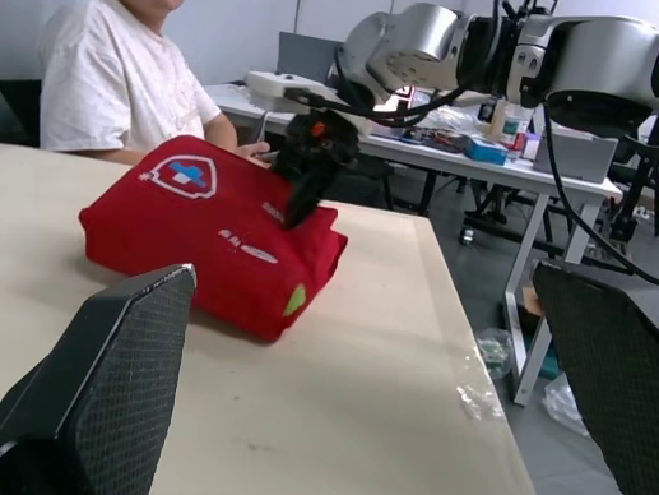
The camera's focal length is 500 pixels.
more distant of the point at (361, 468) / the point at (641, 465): The point at (361, 468).
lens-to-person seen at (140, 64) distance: 36 in.
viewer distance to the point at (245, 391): 12 in.
